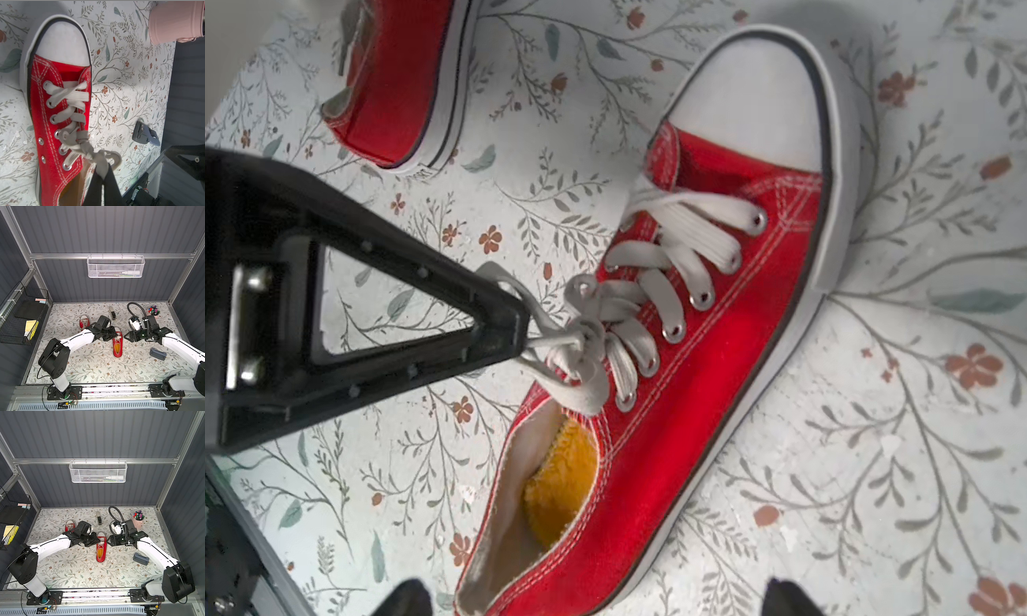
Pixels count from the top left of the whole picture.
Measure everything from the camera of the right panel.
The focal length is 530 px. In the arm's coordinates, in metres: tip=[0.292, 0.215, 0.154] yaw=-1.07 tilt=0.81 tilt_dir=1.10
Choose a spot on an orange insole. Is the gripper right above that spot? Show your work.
Orange insole: pixel (562, 478)
Spot straight below the gripper: (781, 502)
Gap right in the image: about -0.081 m
Gap up in the image: about 0.007 m
Image right, in the arm's axes = (cos(yaw), sin(yaw)) = (cos(-1.07), sin(-1.07)) = (0.480, -0.877)
Image up, in the arm's axes = (-sin(yaw), cos(yaw)) = (0.877, 0.480)
Move = gap right * image right + gap up * image up = -0.081 * (0.480, -0.877) + 0.007 * (0.877, 0.480) = (-0.033, 0.074) m
New position = tip + move = (0.292, 0.215) + (-0.033, 0.074) = (0.259, 0.289) m
Distance to move = sqrt((-0.033)^2 + 0.074^2) = 0.081 m
Lined up (within 0.02 m)? 0.081 >= 0.02, so no
